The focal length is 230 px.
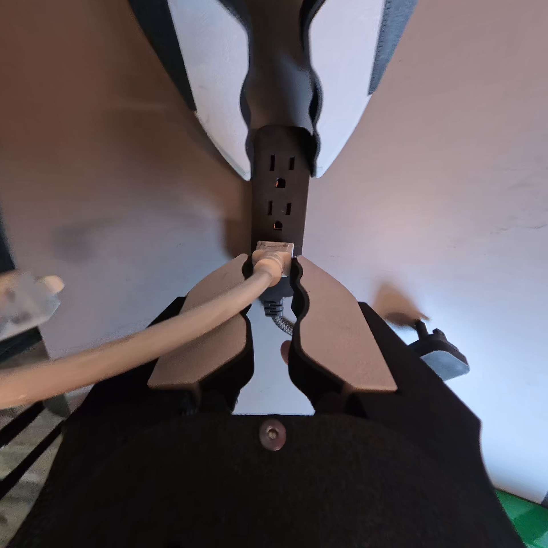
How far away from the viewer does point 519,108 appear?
154 millimetres

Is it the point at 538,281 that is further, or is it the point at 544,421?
the point at 544,421

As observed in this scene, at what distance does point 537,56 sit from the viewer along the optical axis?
14.4 cm

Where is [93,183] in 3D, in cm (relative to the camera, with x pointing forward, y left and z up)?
(18.5, 14.5, 7.3)

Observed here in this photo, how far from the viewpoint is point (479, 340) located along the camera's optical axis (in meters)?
0.212

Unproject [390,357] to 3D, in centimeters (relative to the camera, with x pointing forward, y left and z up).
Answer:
(7.1, -3.6, -2.6)

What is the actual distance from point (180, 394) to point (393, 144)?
0.196 m

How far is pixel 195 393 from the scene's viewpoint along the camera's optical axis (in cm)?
6.2

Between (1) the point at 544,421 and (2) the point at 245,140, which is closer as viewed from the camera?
(2) the point at 245,140

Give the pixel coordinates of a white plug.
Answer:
(274, 252)

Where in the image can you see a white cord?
(148, 335)

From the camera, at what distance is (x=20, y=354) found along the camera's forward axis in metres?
0.257

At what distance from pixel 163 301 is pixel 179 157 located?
0.127 m

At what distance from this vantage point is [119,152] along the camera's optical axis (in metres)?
0.176

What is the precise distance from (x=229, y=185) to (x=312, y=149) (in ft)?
0.225

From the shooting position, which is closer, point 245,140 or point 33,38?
point 245,140

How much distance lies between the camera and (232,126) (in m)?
0.118

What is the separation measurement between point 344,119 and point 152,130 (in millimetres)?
139

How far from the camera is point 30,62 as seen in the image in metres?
0.160
